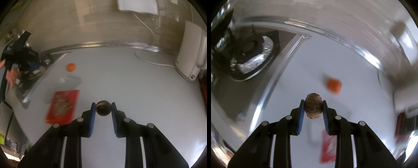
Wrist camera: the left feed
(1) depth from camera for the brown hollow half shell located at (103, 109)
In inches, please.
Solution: 4.6 inches, roughly.
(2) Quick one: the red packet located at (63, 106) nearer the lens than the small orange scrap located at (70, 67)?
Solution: Yes.
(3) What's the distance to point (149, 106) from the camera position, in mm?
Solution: Somewhere near 174 millimetres.
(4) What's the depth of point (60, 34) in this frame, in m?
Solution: 0.447 metres.
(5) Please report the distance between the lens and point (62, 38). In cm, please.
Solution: Close to 47.6 centimetres.
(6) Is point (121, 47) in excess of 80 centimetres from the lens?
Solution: No.
